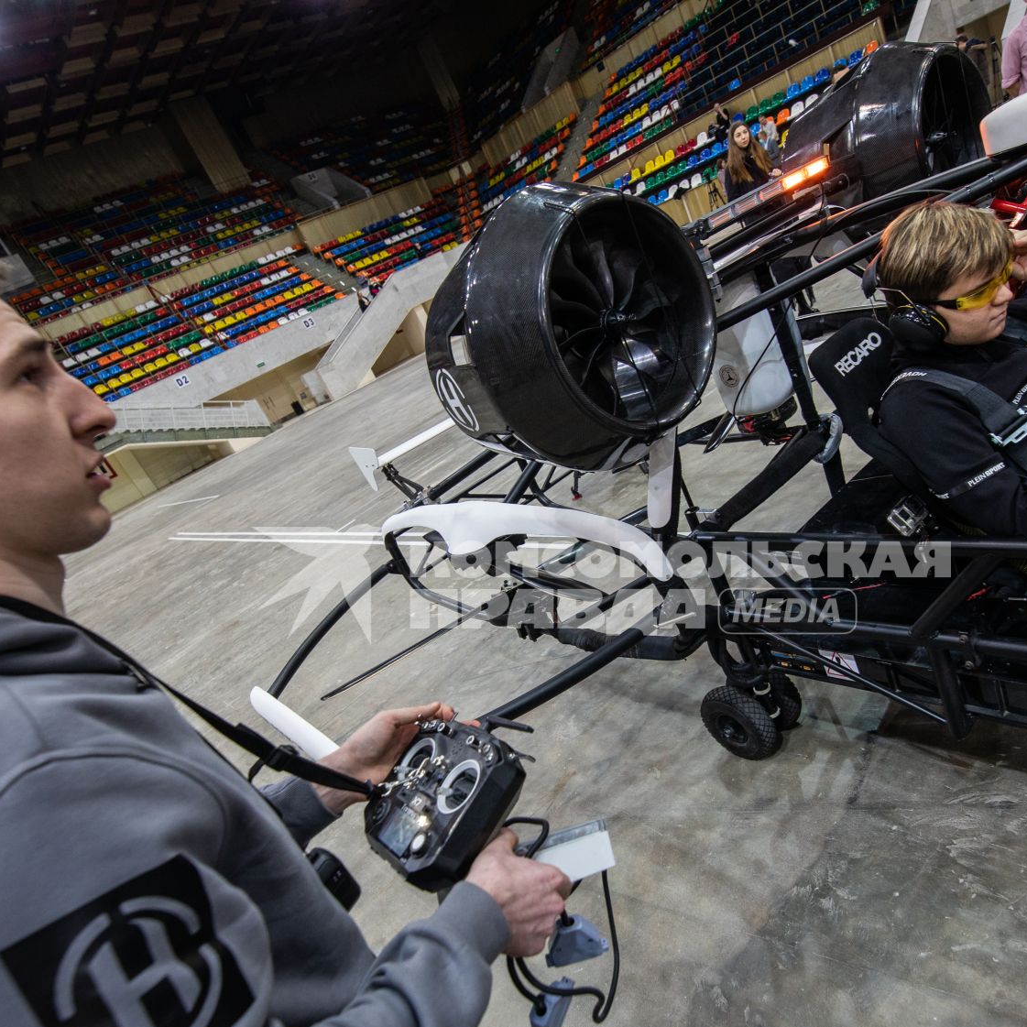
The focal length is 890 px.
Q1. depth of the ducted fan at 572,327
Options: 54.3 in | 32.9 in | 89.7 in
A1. 54.3 in

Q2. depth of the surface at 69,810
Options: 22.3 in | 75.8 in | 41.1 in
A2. 22.3 in

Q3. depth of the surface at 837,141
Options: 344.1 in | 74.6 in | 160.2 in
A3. 74.6 in

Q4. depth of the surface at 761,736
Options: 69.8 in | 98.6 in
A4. 69.8 in

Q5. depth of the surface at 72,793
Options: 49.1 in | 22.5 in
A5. 22.5 in

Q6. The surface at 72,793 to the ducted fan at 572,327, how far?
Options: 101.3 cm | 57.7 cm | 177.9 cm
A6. 101.3 cm

